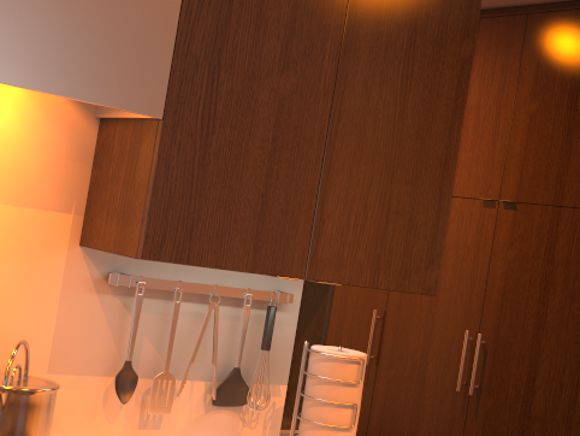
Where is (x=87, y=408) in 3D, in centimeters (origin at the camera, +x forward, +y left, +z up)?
(260, 49, -46)

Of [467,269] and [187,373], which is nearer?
[187,373]

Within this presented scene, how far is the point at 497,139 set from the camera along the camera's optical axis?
4.45 m

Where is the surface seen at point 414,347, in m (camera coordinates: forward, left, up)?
(4.69, -0.55, -0.57)

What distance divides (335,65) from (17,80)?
79 cm

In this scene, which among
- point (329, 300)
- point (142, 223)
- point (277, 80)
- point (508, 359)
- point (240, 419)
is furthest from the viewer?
point (508, 359)

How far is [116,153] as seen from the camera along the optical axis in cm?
246

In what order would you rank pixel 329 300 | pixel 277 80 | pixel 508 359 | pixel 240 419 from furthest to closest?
pixel 508 359 > pixel 329 300 > pixel 240 419 > pixel 277 80

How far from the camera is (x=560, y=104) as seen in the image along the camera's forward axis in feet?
13.8

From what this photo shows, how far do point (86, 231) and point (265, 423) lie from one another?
76cm

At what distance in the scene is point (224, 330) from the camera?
2804mm

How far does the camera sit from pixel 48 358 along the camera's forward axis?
2.53 metres

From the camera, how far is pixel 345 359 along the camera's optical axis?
8.61 feet

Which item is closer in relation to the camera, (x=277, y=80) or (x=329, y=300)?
(x=277, y=80)

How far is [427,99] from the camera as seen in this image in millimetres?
2745

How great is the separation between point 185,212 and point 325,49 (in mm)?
531

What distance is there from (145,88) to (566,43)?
96.0 inches

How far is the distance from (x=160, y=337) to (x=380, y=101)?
31.8 inches

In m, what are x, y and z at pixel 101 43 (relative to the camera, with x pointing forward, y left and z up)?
(2.21, 0.38, 0.36)

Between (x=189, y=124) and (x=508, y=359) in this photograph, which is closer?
(x=189, y=124)

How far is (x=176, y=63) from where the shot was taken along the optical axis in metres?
2.32

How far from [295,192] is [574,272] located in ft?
6.14

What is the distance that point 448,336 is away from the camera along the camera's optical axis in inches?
178
